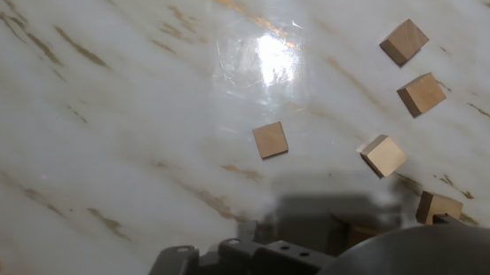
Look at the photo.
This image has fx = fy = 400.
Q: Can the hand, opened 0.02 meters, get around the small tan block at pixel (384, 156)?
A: No.
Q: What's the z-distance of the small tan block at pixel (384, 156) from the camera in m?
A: 0.396 meters.
